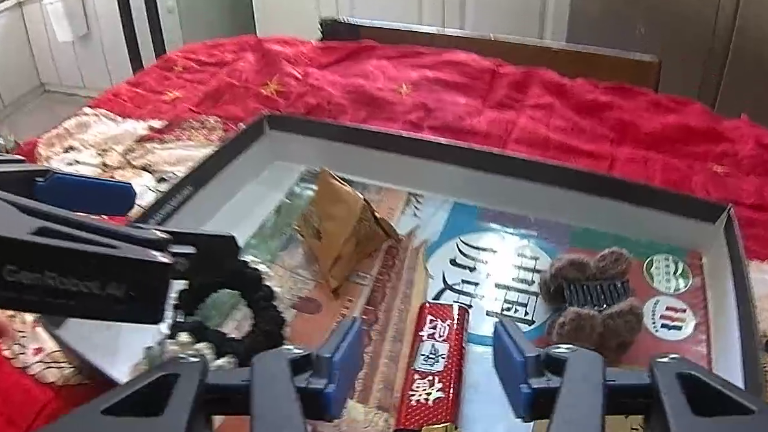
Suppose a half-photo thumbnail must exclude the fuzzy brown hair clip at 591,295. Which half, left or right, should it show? Left.
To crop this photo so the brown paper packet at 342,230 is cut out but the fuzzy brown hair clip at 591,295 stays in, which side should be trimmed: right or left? Left.
